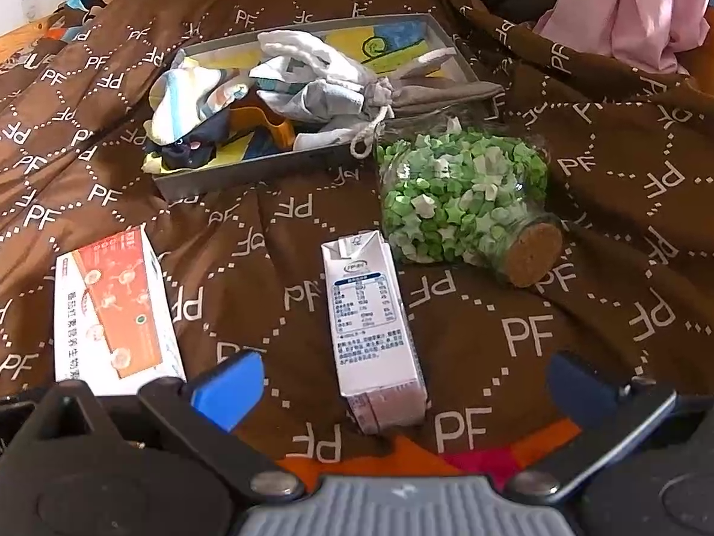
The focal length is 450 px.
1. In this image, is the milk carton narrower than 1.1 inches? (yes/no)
No
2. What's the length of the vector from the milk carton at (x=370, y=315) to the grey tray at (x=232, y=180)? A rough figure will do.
10 inches
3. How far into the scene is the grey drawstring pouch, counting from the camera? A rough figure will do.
16 inches
